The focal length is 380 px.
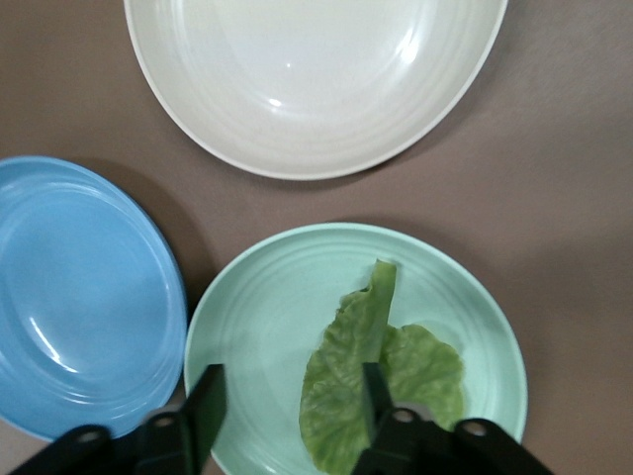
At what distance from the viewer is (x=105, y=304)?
0.261 m

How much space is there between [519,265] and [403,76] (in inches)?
4.70

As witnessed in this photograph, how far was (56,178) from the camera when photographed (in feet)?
0.788

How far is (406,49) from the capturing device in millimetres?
197

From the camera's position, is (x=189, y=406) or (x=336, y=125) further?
(x=336, y=125)

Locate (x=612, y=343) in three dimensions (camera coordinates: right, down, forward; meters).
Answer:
(0.159, 0.057, 0.205)

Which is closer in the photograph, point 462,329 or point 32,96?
point 462,329

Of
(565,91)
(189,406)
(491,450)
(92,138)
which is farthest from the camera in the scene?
(92,138)

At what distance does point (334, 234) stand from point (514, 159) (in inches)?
4.04

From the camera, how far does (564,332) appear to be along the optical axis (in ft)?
0.685

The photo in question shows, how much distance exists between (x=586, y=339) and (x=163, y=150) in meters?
0.269

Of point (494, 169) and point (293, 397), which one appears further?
point (293, 397)

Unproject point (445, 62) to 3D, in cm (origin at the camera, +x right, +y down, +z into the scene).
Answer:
(6.2, -8.7, 18.7)

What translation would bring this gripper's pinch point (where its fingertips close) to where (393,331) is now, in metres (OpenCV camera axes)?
(0.052, -0.009, 0.049)

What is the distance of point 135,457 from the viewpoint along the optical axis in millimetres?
97

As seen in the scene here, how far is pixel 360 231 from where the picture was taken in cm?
19.9

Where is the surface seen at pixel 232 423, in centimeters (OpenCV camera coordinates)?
(-5.6, 11.9, 24.6)

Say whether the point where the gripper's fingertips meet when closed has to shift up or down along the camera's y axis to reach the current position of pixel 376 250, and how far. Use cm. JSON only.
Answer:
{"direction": "up", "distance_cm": 5.3}

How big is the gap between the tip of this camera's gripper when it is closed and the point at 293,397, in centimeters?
8.9

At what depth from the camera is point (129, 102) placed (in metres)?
0.239

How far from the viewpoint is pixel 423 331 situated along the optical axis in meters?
0.209

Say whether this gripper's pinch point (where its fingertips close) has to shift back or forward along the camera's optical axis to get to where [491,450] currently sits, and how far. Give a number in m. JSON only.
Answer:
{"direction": "back", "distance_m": 0.068}

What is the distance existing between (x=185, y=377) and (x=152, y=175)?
0.128m

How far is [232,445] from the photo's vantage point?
24.4cm

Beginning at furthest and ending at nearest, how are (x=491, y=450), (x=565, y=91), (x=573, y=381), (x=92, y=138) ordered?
(x=92, y=138)
(x=573, y=381)
(x=565, y=91)
(x=491, y=450)

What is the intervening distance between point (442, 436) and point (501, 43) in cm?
18.7

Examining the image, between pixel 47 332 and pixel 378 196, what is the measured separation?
10.15 inches
